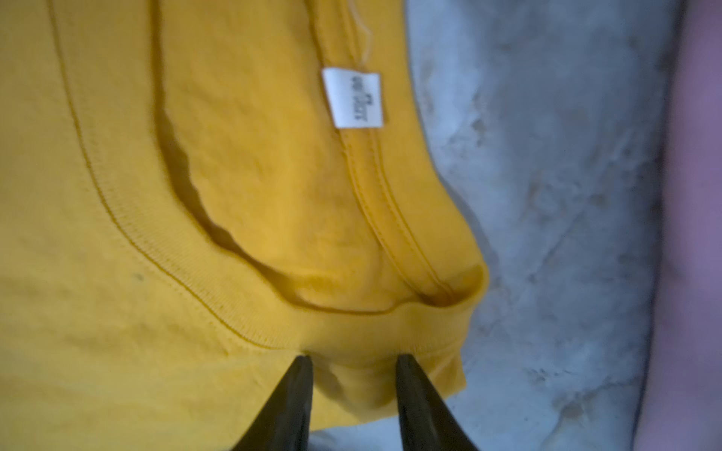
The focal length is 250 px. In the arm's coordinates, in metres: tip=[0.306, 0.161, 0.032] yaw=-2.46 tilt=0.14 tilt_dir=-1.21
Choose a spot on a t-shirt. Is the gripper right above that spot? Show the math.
T-shirt: pixel (222, 237)
Spot straight below the gripper: (356, 352)
Error right in the picture ≈ -0.048 m
Error up in the picture ≈ 0.045 m
Picture right, in the arm's axes = (cos(yaw), sin(yaw)) = (cos(-2.46), sin(-2.46)) = (-0.777, -0.630)
Picture up, in the arm's axes = (-sin(yaw), cos(yaw)) = (0.630, -0.777)
Move = error right * picture right + error up * picture up = -0.048 * (-0.777, -0.630) + 0.045 * (0.630, -0.777) = (0.066, -0.005) m
Target = tip + move = (0.306, 0.161) + (0.066, -0.005) = (0.372, 0.156) m
Distance to move = sqrt(0.066^2 + (-0.005)^2) = 0.066 m
Lined up (within 0.02 m)? 0.066 >= 0.02, so no
